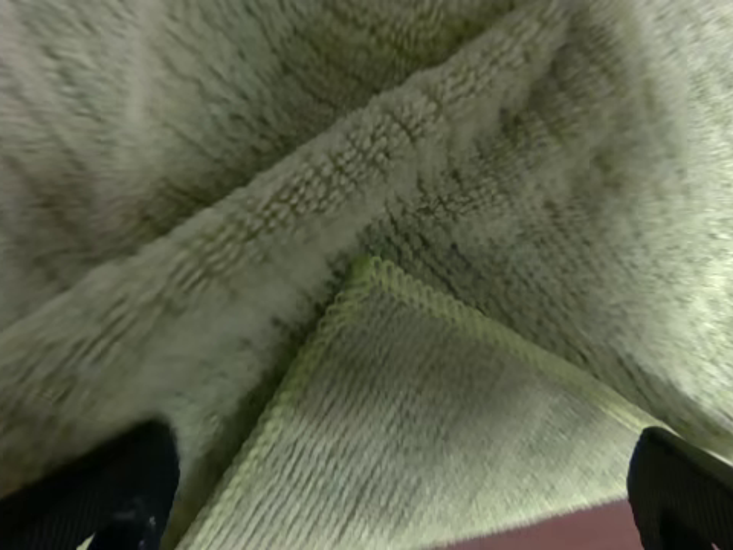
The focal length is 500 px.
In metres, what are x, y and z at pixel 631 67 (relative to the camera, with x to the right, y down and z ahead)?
(0.059, -0.046, 0.106)

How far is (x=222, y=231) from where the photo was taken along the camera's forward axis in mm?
90

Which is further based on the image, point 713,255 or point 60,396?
point 713,255

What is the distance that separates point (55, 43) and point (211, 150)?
0.030m

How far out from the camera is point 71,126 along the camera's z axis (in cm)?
8.8

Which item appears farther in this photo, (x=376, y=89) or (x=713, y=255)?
(x=713, y=255)

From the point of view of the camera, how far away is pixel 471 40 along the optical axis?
0.319 feet

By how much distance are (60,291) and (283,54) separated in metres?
0.058

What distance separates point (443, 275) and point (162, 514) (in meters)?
0.070

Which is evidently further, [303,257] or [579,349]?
[579,349]

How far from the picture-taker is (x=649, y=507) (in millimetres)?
85

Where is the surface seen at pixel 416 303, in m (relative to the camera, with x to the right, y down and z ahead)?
(0.010, 0.006, 0.098)

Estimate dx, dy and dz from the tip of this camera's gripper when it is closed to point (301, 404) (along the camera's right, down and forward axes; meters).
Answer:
(-0.018, -0.009, 0.002)

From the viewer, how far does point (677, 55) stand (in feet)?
0.358

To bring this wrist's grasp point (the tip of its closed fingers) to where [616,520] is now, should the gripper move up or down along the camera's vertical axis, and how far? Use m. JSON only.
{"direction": "down", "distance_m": 0.034}

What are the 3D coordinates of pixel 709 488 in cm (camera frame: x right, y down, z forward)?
(5.0, 3.1, 6.9)

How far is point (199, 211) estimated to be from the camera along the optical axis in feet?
0.303

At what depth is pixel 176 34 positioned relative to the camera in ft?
0.286

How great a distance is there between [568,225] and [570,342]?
1.09 inches

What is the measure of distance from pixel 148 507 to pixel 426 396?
0.055 m

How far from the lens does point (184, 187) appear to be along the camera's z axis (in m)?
0.092

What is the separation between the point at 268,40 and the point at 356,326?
2.16 inches

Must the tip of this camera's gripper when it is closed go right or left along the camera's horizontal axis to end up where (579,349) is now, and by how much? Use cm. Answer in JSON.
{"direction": "right", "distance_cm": 4.6}

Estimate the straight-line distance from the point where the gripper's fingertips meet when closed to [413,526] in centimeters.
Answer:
2.4

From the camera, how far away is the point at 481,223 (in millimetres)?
105
